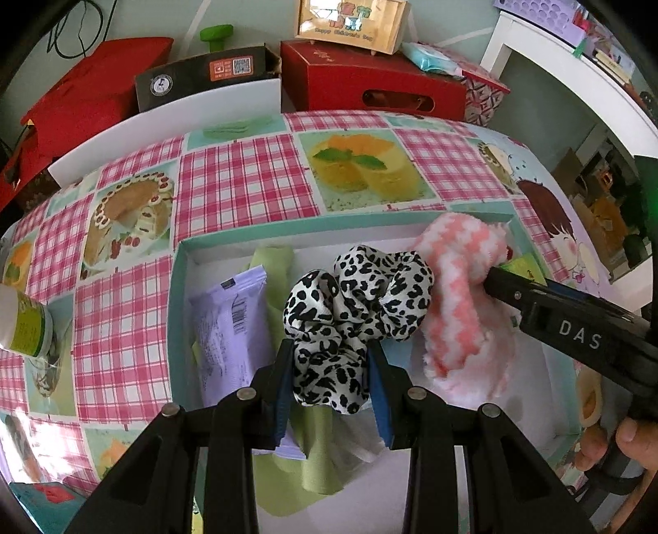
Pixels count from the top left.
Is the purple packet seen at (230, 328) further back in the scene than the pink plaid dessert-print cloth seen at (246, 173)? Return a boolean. False
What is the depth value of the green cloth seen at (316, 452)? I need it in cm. It's about 10.8 cm away.
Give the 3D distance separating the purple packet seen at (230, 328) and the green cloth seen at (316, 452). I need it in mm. Somewhere around 79 mm.
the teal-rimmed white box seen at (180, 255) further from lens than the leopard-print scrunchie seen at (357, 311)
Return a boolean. True
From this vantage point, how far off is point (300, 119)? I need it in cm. I'd say 24.8 cm.
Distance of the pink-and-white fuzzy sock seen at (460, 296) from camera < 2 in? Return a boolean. False
